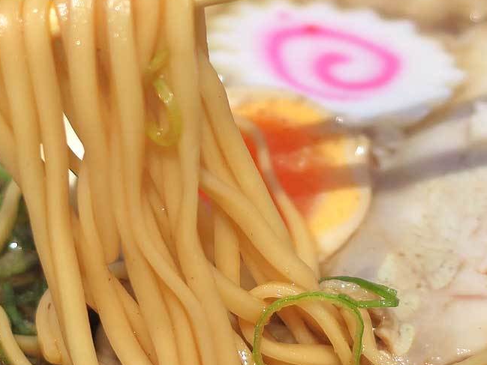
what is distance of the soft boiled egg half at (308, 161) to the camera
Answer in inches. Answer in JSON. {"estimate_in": 7.4}
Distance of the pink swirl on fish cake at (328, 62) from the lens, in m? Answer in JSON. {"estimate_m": 0.208}
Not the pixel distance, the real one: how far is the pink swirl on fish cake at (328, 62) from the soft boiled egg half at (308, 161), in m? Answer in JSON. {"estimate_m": 0.030}
